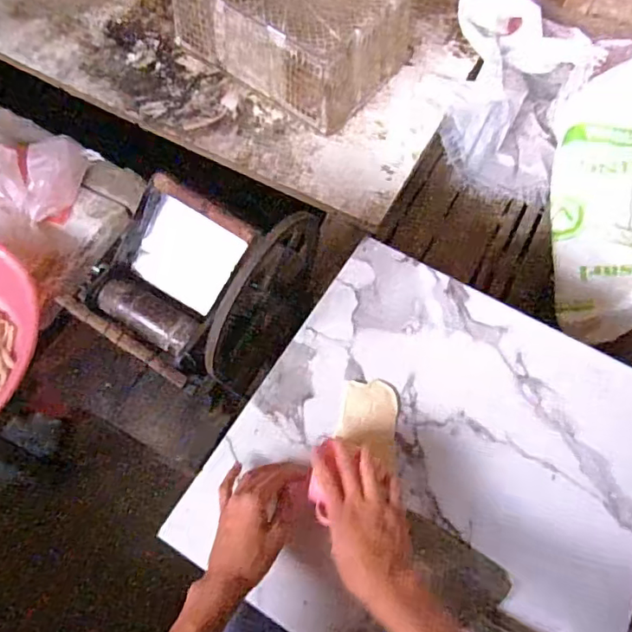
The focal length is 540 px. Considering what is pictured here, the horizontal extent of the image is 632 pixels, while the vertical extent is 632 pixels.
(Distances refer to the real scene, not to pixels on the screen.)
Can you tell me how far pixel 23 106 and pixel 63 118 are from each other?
0.351 ft

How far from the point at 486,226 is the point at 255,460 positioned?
0.886 m

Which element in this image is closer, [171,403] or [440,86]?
[171,403]

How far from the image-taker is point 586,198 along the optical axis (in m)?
1.150

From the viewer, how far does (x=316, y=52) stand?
105.5 centimetres

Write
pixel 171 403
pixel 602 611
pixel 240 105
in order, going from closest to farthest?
1. pixel 602 611
2. pixel 171 403
3. pixel 240 105

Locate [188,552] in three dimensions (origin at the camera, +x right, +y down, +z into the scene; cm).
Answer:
(-14.9, 27.6, 62.4)

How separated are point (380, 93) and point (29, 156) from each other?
2.521 ft

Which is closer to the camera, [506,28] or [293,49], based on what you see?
[293,49]

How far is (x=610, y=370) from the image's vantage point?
29.10 inches

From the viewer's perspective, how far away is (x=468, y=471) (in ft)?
2.217

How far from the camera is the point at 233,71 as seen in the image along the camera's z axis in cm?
124.3

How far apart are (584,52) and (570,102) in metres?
0.110

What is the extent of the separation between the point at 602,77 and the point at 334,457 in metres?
1.171

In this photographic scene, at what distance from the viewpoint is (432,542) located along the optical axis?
2.024 feet

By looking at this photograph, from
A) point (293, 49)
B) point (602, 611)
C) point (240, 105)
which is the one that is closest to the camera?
point (602, 611)

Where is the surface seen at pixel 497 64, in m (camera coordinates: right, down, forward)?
(0.409, -0.567, 1.236)

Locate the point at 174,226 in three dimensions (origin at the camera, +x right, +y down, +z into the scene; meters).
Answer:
(-0.308, -0.193, 1.173)

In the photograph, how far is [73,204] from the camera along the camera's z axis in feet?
3.685

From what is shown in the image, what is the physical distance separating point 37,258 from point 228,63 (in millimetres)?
607

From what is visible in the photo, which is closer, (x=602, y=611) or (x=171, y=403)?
(x=602, y=611)

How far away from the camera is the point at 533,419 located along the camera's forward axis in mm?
701

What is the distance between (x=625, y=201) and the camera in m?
1.151
